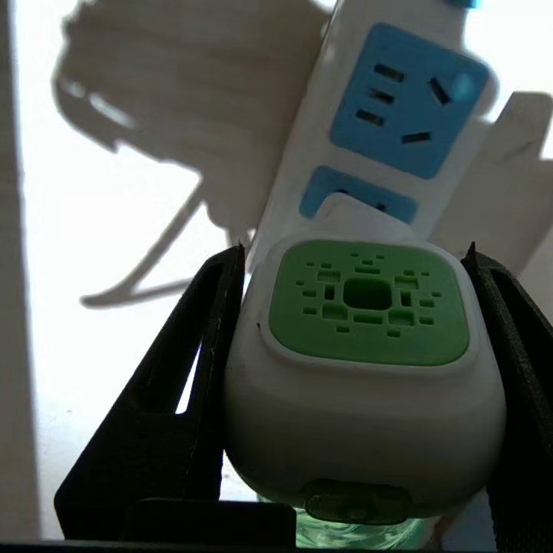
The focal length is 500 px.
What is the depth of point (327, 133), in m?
0.164
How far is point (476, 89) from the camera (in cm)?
15.7
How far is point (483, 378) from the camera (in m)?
0.080
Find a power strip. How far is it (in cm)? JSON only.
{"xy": [390, 125], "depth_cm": 16.1}
